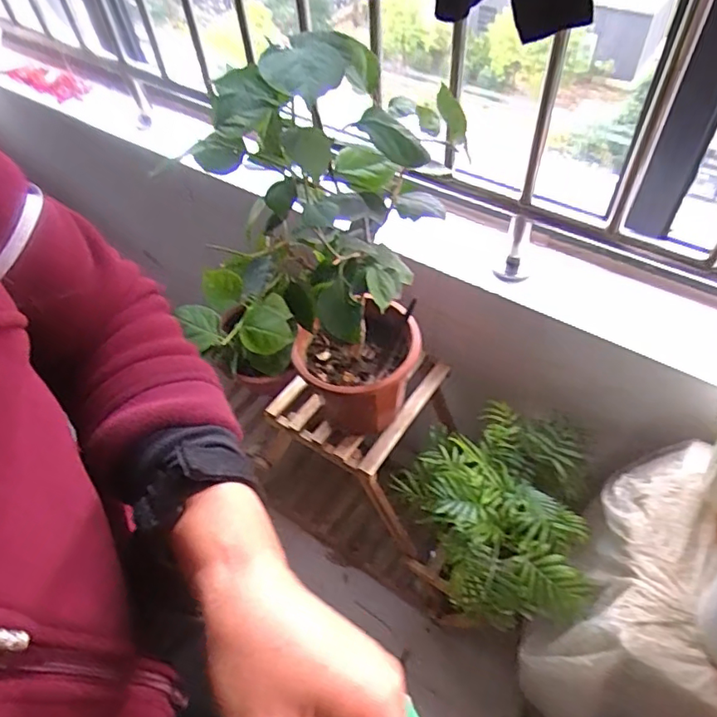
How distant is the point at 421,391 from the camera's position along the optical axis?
2.944ft

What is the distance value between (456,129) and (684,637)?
601 mm

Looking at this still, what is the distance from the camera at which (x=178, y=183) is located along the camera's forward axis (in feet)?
3.762

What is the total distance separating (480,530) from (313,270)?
43.0cm

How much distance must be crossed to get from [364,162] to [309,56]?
9.15 inches

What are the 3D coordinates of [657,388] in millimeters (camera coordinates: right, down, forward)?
(424, 43, 773)

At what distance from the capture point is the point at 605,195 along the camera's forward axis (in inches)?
47.15

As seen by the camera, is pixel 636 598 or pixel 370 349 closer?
pixel 636 598

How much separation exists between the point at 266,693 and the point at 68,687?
10.2 cm

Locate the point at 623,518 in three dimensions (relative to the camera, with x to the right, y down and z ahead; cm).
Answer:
(34.8, 21.0, 71.7)

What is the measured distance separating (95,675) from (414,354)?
0.578 meters

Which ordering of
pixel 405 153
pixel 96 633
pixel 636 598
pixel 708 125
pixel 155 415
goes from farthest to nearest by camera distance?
pixel 708 125
pixel 636 598
pixel 405 153
pixel 155 415
pixel 96 633

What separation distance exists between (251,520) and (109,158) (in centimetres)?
115.1

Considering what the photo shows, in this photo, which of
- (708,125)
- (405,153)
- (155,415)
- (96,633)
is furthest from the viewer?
(708,125)

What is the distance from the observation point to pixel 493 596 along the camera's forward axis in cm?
72.8

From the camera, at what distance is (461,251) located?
88.9 centimetres

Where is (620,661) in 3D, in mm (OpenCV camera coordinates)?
(295, 342, 615)

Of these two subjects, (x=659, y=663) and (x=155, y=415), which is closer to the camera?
(x=155, y=415)

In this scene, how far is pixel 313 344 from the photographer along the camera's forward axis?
82.9 cm

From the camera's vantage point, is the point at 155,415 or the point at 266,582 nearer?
the point at 266,582

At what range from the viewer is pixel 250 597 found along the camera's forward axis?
0.743 feet

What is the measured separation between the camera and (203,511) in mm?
252

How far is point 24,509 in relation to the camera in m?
0.200
